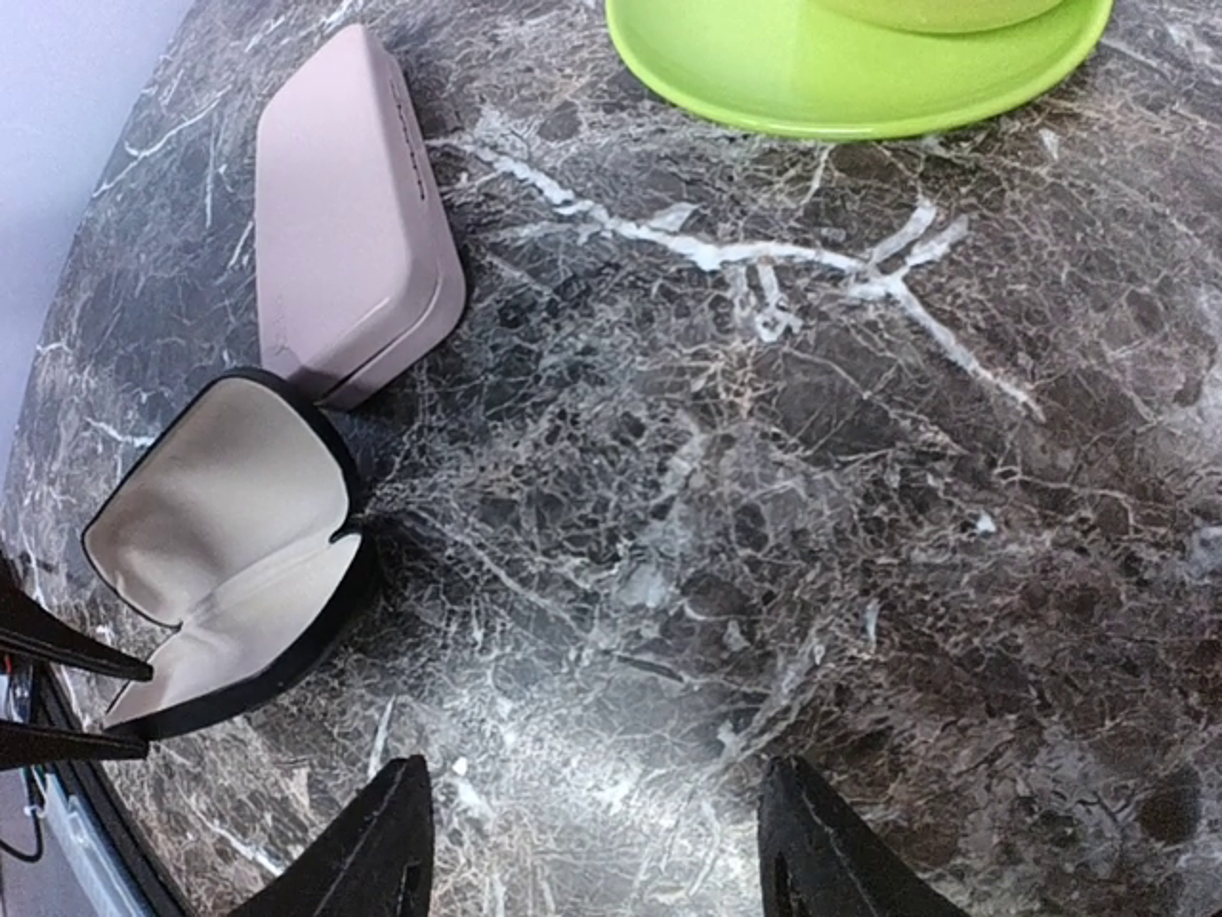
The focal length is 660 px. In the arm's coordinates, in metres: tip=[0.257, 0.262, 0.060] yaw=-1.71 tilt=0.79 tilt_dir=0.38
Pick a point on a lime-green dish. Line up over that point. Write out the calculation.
Lime-green dish: pixel (791, 67)
Spot straight below the gripper: (700, 731)
Error right in the image ≈ 0.038 m
Error up in the image ≈ 0.166 m
Image right, in the arm's axes = (cos(yaw), sin(yaw)) = (cos(-1.71), sin(-1.71)) = (-0.139, -0.990)
Image up, in the arm's axes = (-sin(yaw), cos(yaw)) = (0.990, -0.139)
Move = error right * image right + error up * image up = 0.038 * (-0.139, -0.990) + 0.166 * (0.990, -0.139) = (0.159, -0.061) m
New position = tip + move = (0.257, 0.262) + (0.159, -0.061) = (0.416, 0.201) m
Length of the move = sqrt(0.159^2 + (-0.061)^2) = 0.170 m
Already lined up (within 0.02 m)? 0.170 >= 0.02, so no
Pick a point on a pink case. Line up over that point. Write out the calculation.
Pink case: pixel (363, 287)
Spot straight below the gripper: (700, 731)
Error right in the image ≈ -0.084 m
Error up in the image ≈ 0.116 m
Image right, in the arm's axes = (cos(yaw), sin(yaw)) = (cos(-1.71), sin(-1.71)) = (-0.139, -0.990)
Image up, in the arm's axes = (-sin(yaw), cos(yaw)) = (0.990, -0.139)
Move = error right * image right + error up * image up = -0.084 * (-0.139, -0.990) + 0.116 * (0.990, -0.139) = (0.127, 0.067) m
New position = tip + move = (0.257, 0.262) + (0.127, 0.067) = (0.384, 0.329) m
Length of the move = sqrt(0.127^2 + 0.067^2) = 0.144 m
Already lined up (within 0.02 m)? 0.144 >= 0.02, so no
